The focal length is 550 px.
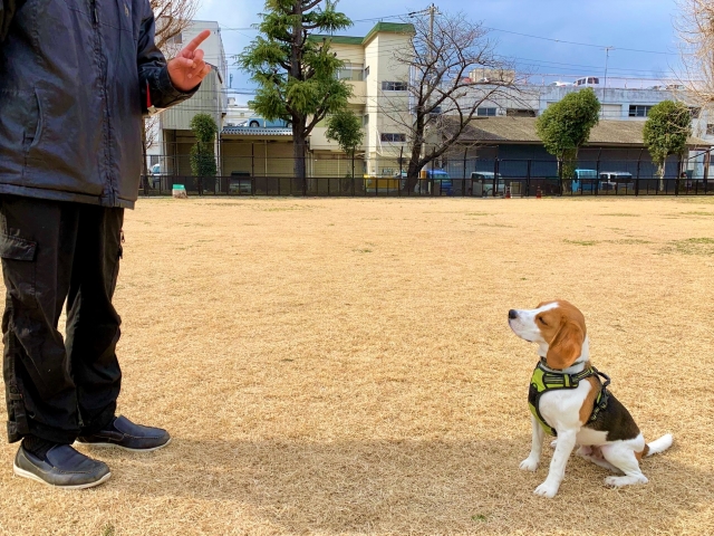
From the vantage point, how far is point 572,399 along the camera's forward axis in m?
1.85

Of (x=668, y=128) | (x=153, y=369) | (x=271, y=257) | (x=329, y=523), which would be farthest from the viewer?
(x=668, y=128)

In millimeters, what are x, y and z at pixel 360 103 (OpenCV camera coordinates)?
(270, -11399, 38281)

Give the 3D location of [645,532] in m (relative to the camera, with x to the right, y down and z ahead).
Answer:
(0.86, 0.79, 1.65)

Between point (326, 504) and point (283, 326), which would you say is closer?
point (326, 504)

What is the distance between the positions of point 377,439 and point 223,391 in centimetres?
87

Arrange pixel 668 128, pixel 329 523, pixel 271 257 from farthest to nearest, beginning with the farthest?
pixel 668 128, pixel 271 257, pixel 329 523

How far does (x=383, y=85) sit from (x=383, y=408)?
36.7 metres

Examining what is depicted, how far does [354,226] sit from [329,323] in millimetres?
7486

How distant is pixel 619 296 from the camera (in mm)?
4852

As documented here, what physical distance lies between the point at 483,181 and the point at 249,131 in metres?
15.0

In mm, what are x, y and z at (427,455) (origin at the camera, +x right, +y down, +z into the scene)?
(271, 715, 2113)

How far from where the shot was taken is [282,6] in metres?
27.5

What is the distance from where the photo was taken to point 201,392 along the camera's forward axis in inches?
105

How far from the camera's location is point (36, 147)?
1595 mm

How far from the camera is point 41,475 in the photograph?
1798 mm

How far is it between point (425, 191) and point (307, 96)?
7.49 metres

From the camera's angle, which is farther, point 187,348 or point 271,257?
point 271,257

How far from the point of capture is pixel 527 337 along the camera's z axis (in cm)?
196

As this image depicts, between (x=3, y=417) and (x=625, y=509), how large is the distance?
2.38 meters

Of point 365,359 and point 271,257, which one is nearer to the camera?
point 365,359

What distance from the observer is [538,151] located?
1465 inches

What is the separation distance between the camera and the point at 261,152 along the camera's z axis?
3622 centimetres
